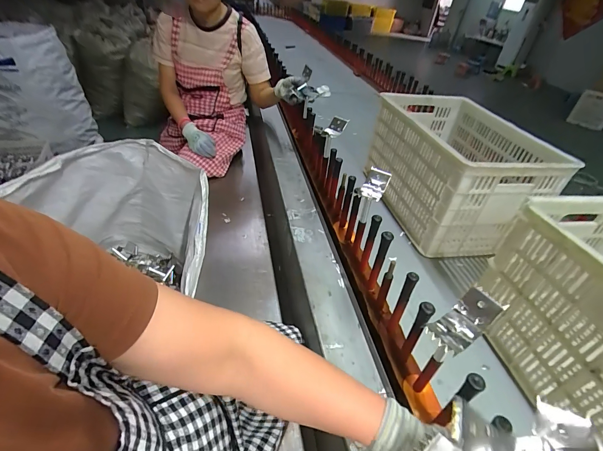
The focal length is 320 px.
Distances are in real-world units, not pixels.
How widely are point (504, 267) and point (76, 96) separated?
205.1cm

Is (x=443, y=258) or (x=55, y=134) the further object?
(x=55, y=134)

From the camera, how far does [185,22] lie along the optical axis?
101.7cm

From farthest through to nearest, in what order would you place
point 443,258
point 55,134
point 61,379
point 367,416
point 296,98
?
point 55,134
point 296,98
point 443,258
point 367,416
point 61,379

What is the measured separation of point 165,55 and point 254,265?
0.769 m

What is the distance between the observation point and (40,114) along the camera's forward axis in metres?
1.565

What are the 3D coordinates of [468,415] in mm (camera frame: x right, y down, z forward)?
(166, 188, 319)

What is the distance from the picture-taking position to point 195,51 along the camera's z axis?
1.041 metres

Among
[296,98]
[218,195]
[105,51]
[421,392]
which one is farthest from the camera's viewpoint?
[105,51]

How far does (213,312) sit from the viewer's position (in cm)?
32.9

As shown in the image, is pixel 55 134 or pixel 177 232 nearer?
pixel 177 232

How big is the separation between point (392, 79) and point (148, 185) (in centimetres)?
139.0

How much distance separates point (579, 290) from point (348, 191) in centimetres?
46.4

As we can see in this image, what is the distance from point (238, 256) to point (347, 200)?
0.379 m

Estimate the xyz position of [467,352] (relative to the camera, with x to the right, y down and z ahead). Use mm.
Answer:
(301, 230, 585)

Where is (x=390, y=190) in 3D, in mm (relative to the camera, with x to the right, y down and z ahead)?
(252, -99, 914)

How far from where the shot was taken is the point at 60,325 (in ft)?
0.707

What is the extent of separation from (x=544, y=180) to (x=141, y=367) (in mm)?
798

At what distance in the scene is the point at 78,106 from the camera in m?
1.723

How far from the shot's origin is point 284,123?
1.155 metres

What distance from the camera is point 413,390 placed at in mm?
509

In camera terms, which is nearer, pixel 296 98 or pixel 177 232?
pixel 296 98

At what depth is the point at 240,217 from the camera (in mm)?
1085
